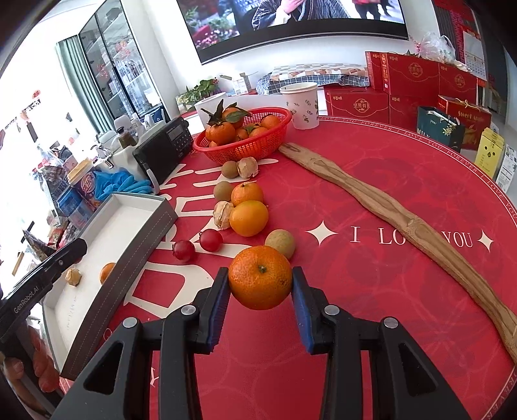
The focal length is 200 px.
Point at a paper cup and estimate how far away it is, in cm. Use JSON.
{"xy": [300, 97], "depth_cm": 29.2}
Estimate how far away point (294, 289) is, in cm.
10.1
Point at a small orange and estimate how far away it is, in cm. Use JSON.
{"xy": [246, 191], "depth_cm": 20.4}
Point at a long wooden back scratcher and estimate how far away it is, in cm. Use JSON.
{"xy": [372, 199], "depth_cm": 17.6}
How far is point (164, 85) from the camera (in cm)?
150.9
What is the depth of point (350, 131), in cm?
30.1
